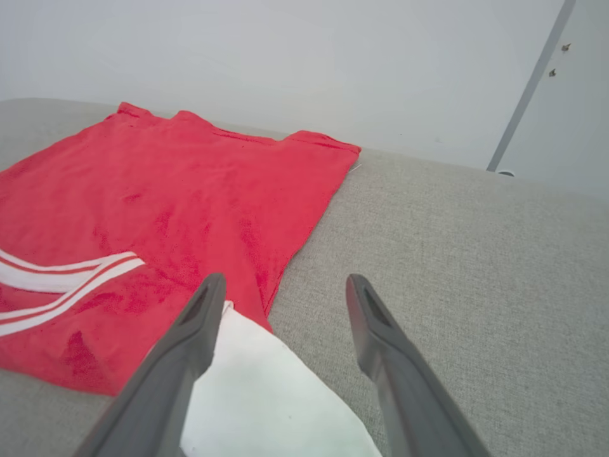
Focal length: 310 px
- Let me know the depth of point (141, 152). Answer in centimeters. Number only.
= 36.5
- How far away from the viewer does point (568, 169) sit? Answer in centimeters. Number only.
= 61.8
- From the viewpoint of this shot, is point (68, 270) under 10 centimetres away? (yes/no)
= no
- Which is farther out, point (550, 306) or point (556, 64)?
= point (556, 64)
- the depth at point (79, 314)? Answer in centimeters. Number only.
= 19.0
